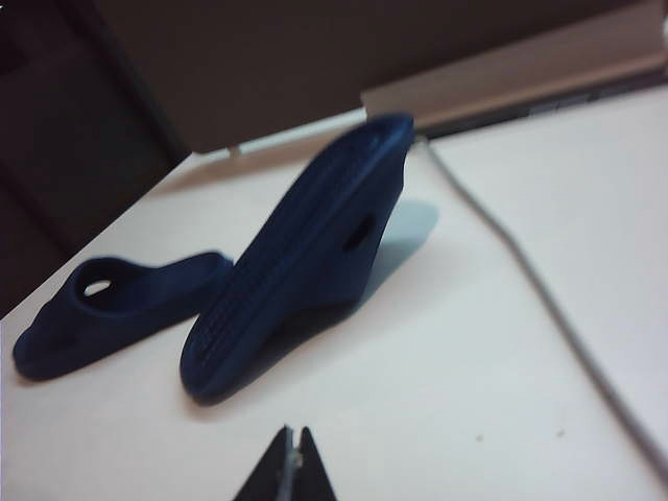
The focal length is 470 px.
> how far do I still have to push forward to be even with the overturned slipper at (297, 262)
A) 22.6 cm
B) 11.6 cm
A
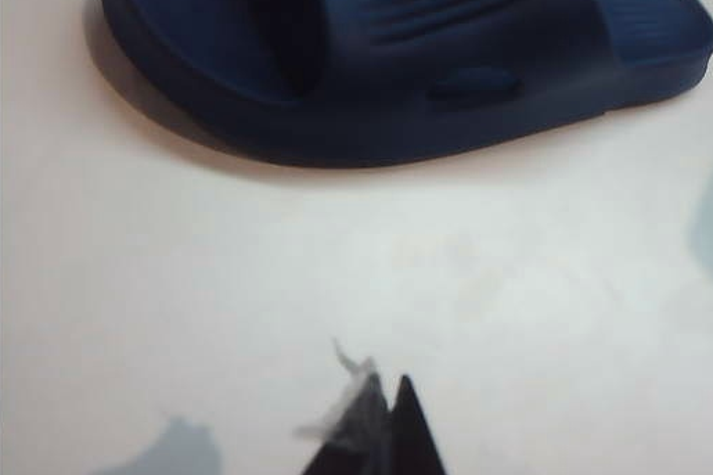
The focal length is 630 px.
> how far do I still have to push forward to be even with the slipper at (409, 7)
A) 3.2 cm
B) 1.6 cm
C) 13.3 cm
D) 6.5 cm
C
